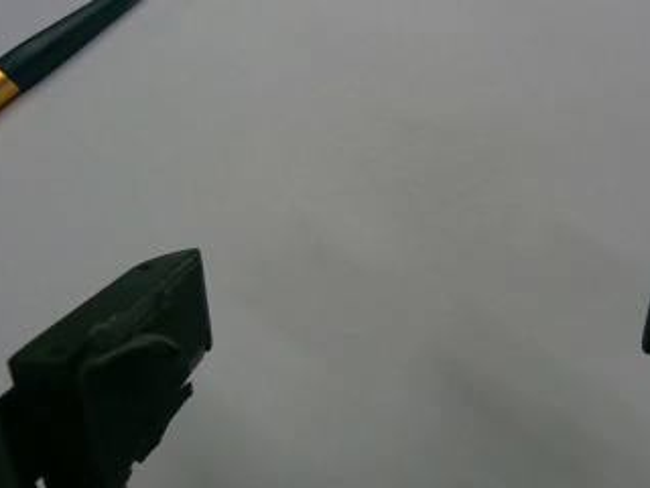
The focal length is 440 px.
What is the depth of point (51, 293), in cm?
19.0
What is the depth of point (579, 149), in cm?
19.2
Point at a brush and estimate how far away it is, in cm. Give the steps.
Location: (23, 62)
Edges: (24, 42), (48, 74)
Apparent size = √((48 - 24)² + (74 - 42)²) = 40 px
True size ≈ 2.2 cm
Depth = focal length · true size / apparent size = 440 · 2.2 / 40 = 24.2 cm
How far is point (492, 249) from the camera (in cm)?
17.7
